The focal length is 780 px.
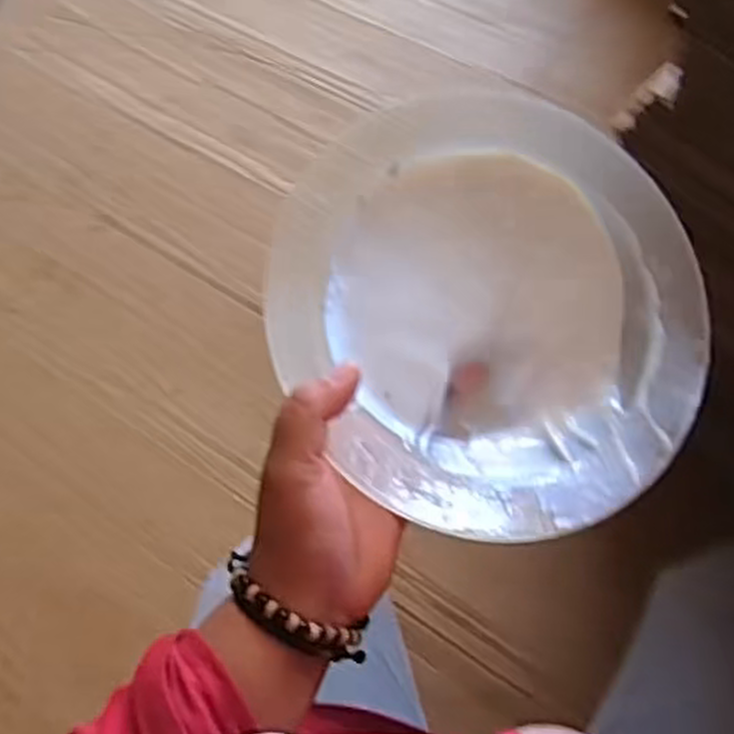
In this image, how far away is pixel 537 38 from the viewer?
98.6 cm

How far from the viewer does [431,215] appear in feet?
1.332

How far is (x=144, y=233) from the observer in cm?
93.3

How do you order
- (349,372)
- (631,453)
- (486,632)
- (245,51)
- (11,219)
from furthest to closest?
(245,51) > (11,219) > (486,632) > (631,453) > (349,372)

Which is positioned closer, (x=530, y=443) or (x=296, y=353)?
(x=296, y=353)

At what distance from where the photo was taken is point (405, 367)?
0.402 m

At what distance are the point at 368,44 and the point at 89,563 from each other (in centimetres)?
72.7

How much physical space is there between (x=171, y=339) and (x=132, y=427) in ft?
0.353

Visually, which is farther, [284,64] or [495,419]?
[284,64]

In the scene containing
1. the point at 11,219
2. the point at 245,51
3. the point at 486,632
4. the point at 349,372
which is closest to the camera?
the point at 349,372

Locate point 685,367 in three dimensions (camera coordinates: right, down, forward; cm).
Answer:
(15.7, -0.2, 39.9)

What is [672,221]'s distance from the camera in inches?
15.96

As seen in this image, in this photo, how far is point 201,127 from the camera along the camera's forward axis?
98.3cm

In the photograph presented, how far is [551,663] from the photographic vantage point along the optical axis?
0.780 m

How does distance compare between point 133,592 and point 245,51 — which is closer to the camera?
point 133,592

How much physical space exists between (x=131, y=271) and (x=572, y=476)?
0.672m

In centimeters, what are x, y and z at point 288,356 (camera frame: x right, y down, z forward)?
(-3.7, -0.6, 36.2)

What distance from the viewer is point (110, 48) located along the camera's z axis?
101.4 centimetres

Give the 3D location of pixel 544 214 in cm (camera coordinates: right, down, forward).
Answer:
(9.4, -8.2, 41.3)

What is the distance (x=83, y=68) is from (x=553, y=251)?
2.749ft

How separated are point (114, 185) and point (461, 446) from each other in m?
0.714

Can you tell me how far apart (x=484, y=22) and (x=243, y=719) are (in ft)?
3.070

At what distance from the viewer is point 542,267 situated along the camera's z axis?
0.414m
